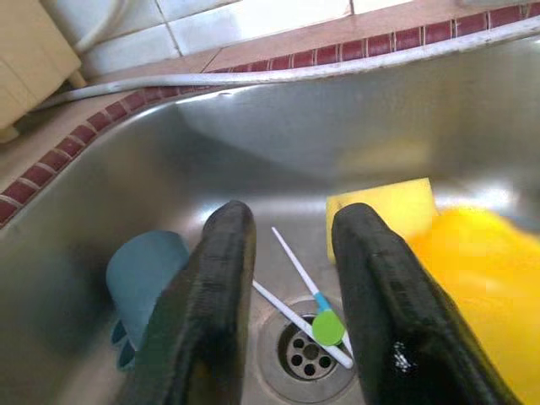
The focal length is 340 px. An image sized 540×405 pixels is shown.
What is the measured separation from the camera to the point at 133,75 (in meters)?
0.37

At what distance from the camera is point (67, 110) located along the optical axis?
1.154ft

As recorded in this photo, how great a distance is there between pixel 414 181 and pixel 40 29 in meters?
0.40

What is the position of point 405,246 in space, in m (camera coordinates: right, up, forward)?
(0.029, -0.011, 0.073)

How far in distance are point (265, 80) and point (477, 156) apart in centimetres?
17.8

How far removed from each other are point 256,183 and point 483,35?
0.23 metres

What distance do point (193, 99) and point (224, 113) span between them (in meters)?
0.03

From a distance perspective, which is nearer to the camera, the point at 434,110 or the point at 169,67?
the point at 434,110

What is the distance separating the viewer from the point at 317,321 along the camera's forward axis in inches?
10.59

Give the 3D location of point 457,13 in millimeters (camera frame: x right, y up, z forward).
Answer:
(132, 128, 236)

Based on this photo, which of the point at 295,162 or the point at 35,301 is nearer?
the point at 35,301

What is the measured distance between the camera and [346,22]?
0.967 ft

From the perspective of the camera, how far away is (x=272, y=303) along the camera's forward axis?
0.30 meters

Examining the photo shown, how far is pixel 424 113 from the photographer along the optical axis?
0.833 feet

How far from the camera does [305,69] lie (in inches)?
10.06

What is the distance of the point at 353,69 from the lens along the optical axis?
24.1 cm

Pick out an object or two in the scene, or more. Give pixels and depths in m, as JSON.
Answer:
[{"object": "green-tipped stick", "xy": [325, 325], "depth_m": 0.265}]

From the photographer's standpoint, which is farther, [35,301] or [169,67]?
[169,67]
